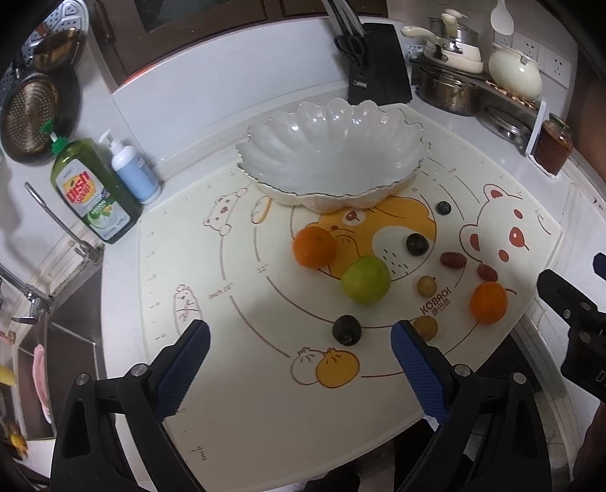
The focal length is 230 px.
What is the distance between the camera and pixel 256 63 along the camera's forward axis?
0.36 meters

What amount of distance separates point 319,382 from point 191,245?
0.26 m

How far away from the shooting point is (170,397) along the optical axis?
65 mm

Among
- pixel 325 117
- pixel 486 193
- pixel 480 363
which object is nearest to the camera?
pixel 480 363

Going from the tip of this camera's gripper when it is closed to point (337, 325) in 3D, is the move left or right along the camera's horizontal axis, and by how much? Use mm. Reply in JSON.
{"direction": "right", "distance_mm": 34}

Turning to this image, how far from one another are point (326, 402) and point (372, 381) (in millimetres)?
47

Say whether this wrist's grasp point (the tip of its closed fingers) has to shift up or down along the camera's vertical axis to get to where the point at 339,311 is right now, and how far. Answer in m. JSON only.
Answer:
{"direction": "down", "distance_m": 0.022}

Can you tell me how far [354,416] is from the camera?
0.17 metres

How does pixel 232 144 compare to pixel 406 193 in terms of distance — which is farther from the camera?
pixel 232 144

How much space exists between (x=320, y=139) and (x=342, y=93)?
0.24 meters

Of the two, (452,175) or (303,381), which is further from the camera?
(452,175)

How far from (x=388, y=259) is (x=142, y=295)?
0.34 meters

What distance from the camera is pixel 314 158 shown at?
36.6 centimetres

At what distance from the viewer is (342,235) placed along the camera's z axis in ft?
0.93

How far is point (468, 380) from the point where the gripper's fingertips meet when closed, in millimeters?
95

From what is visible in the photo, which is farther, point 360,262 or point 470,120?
point 470,120

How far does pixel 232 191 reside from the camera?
368 mm

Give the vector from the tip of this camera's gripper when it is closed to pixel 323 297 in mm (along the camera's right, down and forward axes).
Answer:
(25, 9, 114)

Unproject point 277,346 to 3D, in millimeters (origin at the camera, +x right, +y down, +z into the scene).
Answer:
(-24, 91, 224)

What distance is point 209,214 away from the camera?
347mm

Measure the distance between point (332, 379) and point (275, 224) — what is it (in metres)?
0.21

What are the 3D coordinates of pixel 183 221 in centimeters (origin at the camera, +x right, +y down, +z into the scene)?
(-19.6, -5.9, 35.2)

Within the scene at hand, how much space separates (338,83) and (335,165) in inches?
12.89

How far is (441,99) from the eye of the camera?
0.43 m

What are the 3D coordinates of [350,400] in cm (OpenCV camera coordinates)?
(4.6, 13.4, 18.3)

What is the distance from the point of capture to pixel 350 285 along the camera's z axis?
0.21m

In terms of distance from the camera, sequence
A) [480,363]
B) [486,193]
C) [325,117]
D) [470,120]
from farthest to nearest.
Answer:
[470,120], [325,117], [486,193], [480,363]
